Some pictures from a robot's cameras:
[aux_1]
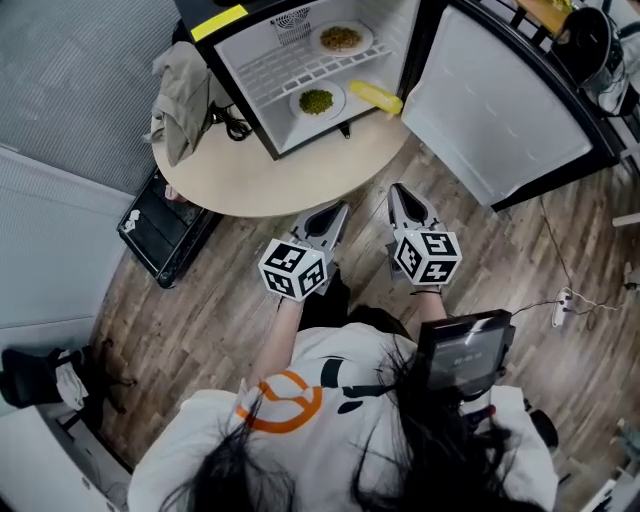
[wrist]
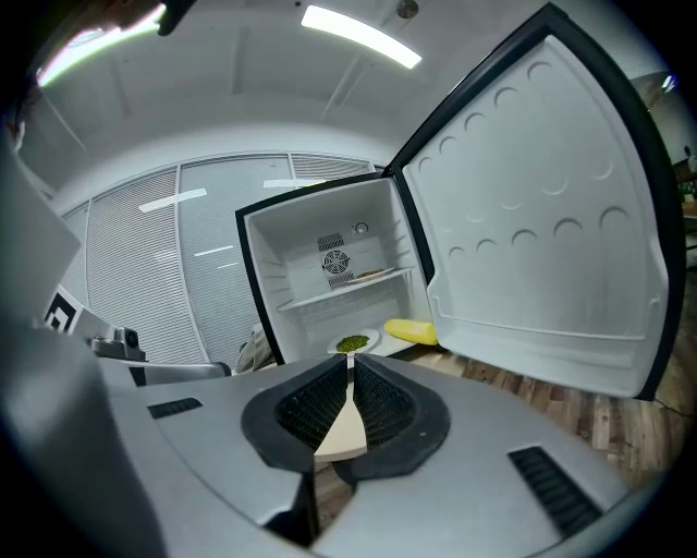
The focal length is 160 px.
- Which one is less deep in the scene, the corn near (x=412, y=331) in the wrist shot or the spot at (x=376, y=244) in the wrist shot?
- The corn near (x=412, y=331) in the wrist shot
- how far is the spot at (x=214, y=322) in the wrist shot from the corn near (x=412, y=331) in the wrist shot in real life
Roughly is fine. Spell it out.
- Fifty-seven inches
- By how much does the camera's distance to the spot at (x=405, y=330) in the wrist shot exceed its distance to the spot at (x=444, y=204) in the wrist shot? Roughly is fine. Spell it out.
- Five inches
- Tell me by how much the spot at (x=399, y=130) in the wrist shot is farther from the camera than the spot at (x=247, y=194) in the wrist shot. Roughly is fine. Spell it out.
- Thirty-three inches
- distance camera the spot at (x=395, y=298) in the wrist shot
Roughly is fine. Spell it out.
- Twenty-three inches
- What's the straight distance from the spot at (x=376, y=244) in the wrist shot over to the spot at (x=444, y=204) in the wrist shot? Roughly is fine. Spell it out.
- Thirteen inches
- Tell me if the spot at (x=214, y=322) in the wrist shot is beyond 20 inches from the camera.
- Yes
